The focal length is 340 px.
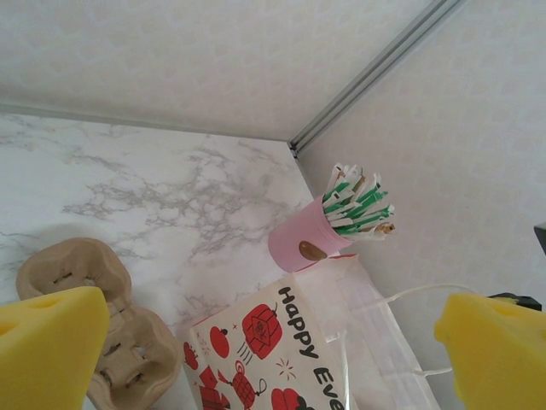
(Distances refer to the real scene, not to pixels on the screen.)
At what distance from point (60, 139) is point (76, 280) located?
23.6cm

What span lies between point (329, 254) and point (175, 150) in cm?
35.5

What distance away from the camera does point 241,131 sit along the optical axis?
0.812 m

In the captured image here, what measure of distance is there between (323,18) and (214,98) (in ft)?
0.829

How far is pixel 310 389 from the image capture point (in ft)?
0.984

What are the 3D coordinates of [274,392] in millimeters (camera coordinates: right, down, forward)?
(2, 188, 331)

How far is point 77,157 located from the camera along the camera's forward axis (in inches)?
20.48

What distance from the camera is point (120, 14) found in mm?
449

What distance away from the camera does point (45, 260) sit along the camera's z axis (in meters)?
0.378

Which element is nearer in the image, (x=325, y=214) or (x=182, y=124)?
(x=325, y=214)

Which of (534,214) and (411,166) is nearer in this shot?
(534,214)

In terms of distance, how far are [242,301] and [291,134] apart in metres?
0.652

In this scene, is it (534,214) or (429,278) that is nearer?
(534,214)

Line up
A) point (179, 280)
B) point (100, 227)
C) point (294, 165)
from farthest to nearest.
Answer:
point (294, 165) → point (179, 280) → point (100, 227)

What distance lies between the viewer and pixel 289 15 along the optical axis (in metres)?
0.557

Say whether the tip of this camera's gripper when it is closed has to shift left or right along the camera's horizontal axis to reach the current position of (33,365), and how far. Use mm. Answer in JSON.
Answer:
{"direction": "left", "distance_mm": 50}

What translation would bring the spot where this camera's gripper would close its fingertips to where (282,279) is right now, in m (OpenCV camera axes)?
(0.009, 0.041, 0.214)

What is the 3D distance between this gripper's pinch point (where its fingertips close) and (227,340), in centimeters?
31.6

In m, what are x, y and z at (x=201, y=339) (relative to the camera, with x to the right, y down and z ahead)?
(-0.089, 0.172, 0.421)

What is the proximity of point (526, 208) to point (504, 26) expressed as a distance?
336 millimetres

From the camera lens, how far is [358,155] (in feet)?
2.750

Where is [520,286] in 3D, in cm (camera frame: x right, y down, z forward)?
(45.6, 15.2, 60.5)

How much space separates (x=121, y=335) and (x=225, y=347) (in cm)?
13.3

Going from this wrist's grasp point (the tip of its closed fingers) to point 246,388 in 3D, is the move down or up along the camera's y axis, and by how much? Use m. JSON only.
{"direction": "down", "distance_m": 0.171}

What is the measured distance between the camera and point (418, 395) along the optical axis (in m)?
0.350

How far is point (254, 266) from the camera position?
0.625 m

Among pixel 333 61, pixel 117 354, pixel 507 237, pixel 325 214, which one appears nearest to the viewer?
pixel 117 354
